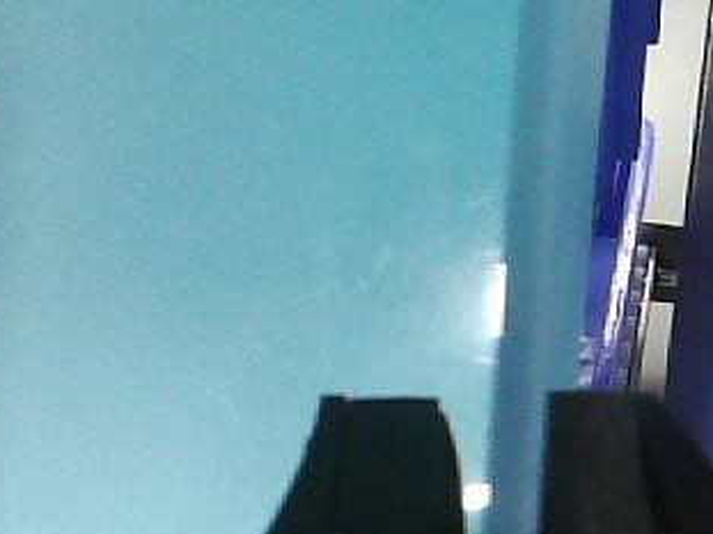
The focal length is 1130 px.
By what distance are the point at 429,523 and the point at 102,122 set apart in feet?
0.474

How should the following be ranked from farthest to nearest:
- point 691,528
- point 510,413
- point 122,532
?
1. point 122,532
2. point 510,413
3. point 691,528

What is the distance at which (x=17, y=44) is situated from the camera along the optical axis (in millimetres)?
223

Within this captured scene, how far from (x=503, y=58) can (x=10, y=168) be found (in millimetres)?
99

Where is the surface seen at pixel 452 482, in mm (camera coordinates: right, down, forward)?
(8, 18, 98)

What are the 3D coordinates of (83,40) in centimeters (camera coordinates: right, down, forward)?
(-5.2, -4.4, 22.1)

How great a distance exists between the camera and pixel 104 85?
220 millimetres

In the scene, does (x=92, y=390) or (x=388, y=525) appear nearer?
(x=388, y=525)

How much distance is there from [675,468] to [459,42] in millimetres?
138

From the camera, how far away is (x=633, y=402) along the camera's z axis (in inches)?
4.36

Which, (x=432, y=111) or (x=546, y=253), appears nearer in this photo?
(x=546, y=253)

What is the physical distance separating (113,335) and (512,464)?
116 mm

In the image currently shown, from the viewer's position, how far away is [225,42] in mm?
217

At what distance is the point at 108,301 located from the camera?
0.211 meters

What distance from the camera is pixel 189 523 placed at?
0.203 metres

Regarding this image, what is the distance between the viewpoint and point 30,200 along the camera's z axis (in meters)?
0.219

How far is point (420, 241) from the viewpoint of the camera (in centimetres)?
20.6
